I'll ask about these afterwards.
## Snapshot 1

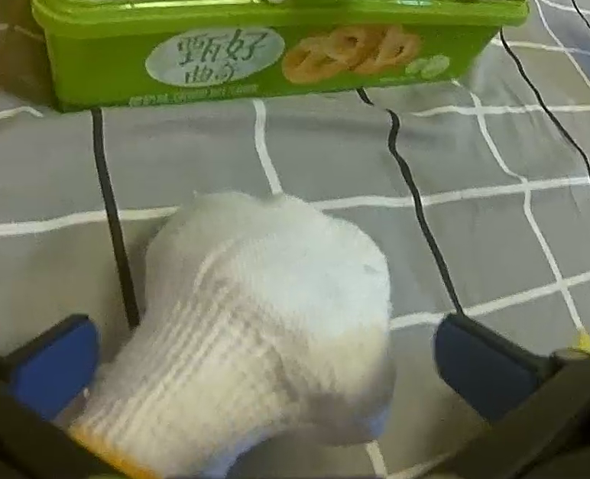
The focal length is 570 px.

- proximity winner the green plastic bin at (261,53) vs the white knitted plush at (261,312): white knitted plush
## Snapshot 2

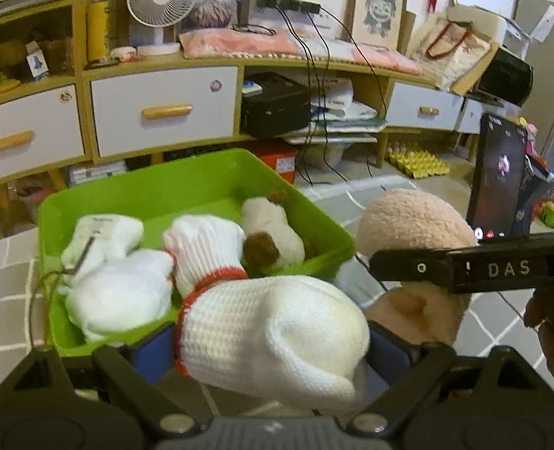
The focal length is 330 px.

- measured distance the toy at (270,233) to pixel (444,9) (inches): 63
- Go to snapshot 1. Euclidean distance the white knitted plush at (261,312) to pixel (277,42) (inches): 5
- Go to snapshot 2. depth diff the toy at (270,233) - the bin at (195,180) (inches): -3
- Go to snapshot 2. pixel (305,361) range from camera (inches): 4
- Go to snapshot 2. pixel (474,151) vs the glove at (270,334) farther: pixel (474,151)
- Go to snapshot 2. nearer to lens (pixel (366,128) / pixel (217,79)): pixel (217,79)
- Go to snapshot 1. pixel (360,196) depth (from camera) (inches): 10
